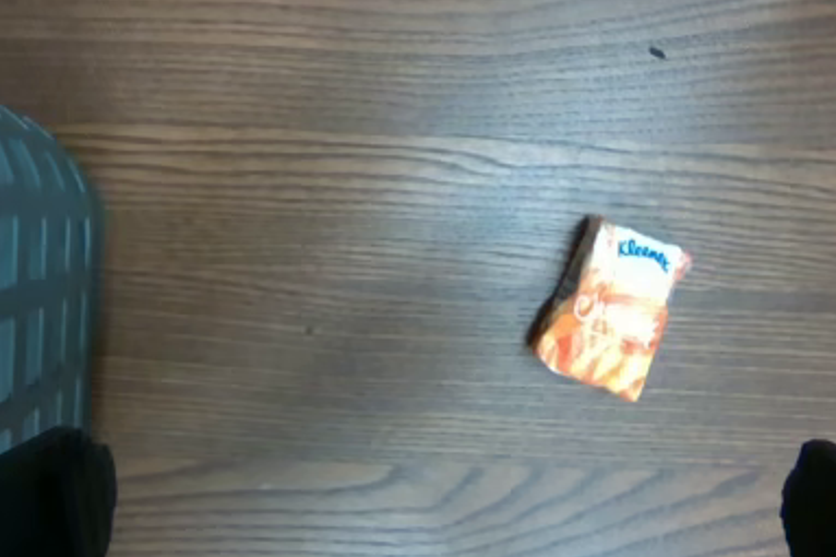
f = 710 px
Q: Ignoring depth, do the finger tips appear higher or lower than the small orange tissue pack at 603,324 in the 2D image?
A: lower
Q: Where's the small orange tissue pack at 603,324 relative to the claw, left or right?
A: right
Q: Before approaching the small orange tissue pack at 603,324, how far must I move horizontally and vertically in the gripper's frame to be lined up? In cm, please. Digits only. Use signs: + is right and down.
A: (7.3, 11.3)
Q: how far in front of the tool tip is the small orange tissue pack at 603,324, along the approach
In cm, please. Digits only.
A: 20.0
